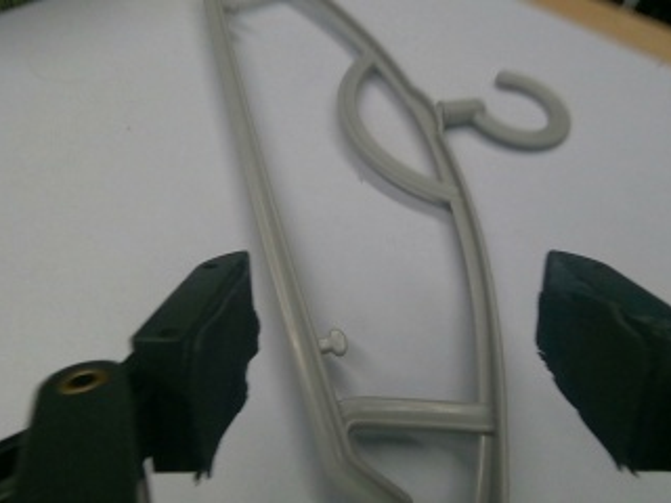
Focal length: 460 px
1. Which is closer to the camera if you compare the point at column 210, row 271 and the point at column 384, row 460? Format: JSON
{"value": "point at column 210, row 271"}
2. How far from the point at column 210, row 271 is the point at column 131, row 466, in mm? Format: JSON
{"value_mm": 45}
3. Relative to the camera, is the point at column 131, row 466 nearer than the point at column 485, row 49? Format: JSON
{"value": true}
